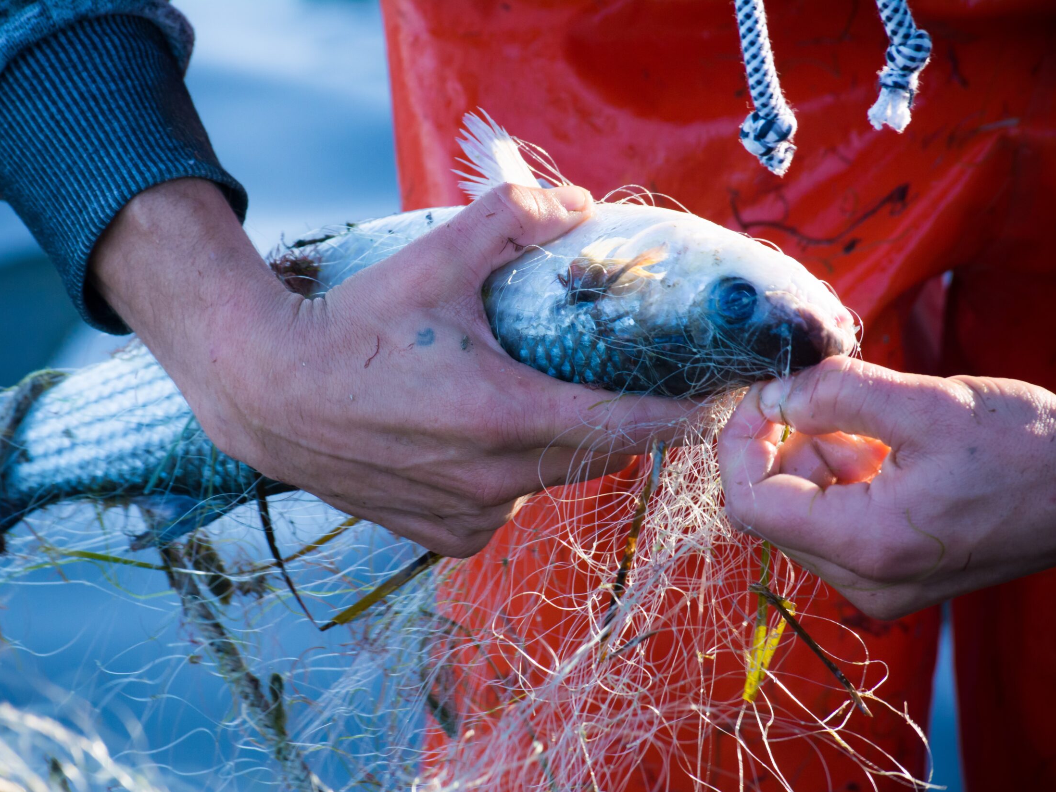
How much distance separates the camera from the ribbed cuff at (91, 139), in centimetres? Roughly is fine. 29 centimetres, roughly.
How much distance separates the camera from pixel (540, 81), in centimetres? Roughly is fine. 38 centimetres, roughly.
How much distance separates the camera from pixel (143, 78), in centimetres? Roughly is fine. 30 centimetres, roughly.
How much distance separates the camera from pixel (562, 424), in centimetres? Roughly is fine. 26 centimetres, roughly.
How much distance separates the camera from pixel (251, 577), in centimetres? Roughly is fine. 35 centimetres, roughly.
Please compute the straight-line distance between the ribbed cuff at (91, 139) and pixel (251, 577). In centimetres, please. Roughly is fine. Looks like 16 centimetres.
